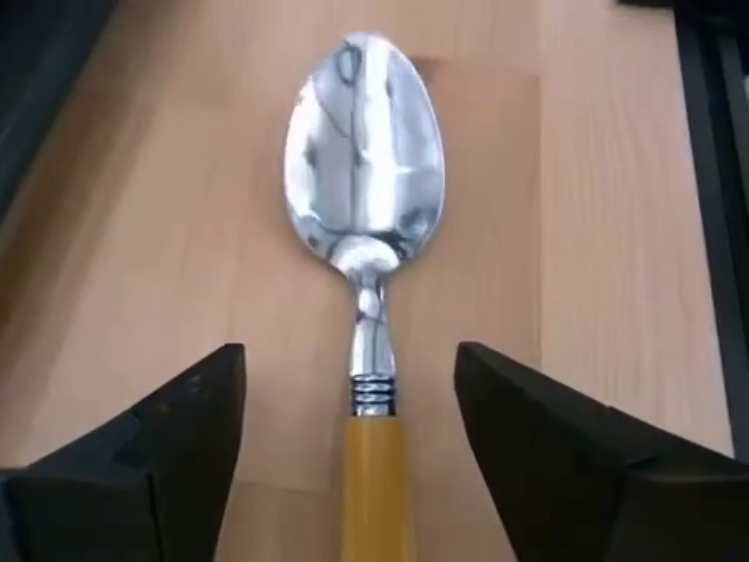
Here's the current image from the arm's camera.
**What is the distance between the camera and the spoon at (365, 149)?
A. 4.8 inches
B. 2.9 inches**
A. 4.8 inches

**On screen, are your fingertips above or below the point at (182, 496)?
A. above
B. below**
A. above

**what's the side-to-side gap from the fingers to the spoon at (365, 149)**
right 0.2 inches

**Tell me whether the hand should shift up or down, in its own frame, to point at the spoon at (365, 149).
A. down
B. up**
B. up

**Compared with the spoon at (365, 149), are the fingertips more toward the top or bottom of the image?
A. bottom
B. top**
A. bottom

